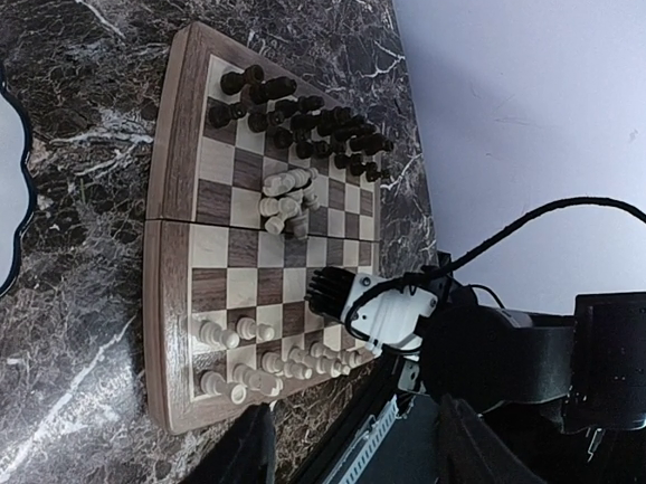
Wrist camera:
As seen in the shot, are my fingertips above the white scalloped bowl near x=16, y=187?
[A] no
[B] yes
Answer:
A
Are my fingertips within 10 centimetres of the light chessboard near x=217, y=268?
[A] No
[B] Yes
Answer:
A
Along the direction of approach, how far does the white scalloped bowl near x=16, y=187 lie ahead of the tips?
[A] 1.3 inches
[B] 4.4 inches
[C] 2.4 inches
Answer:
C
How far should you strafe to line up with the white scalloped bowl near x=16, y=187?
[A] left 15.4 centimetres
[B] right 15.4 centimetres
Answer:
A
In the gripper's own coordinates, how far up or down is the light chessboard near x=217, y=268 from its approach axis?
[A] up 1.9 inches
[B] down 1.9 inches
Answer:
B
